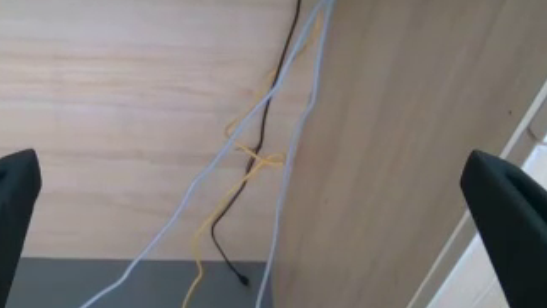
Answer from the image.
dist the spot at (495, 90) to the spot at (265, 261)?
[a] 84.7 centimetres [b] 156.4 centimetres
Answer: a
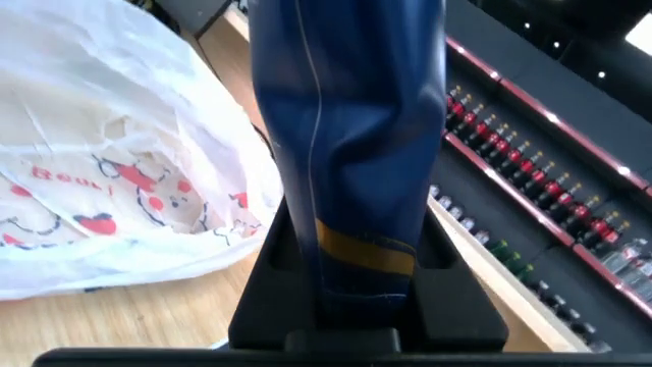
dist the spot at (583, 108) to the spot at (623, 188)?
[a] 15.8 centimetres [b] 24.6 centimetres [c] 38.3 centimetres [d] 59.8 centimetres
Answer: d
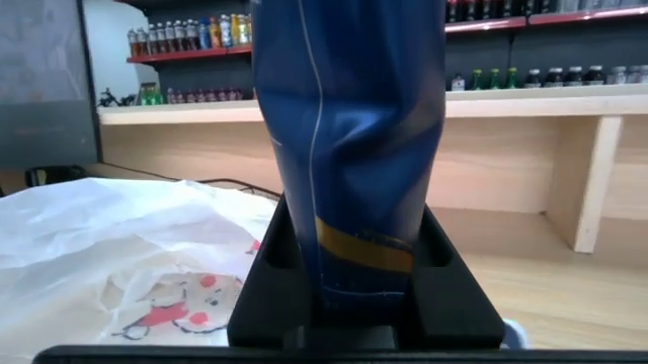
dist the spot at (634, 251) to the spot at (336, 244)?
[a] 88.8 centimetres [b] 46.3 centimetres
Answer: b
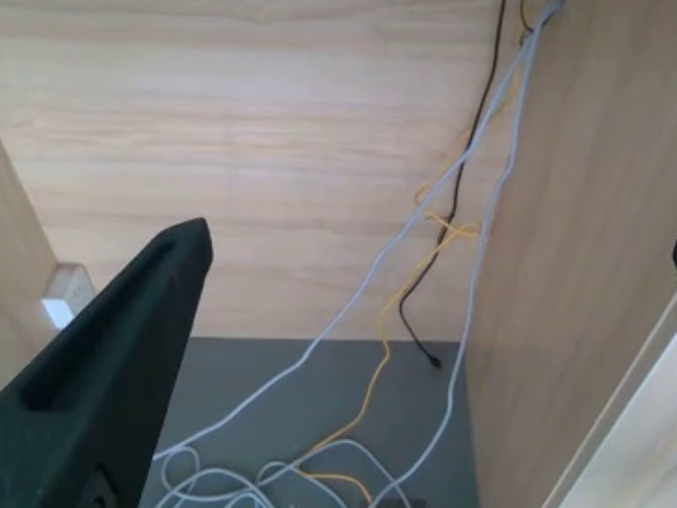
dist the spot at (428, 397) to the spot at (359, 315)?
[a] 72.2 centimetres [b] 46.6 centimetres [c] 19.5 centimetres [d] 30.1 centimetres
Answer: c
